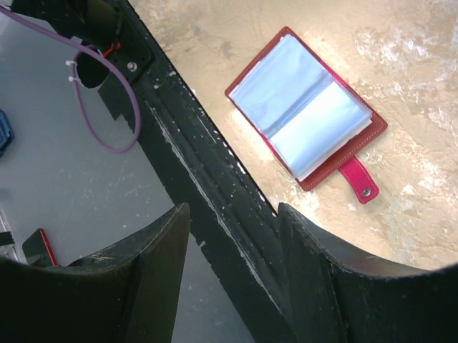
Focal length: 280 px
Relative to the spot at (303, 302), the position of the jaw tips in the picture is higher.
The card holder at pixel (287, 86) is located 7.9 in from the end effector's fingertips.
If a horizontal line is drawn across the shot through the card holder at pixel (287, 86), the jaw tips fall below it.
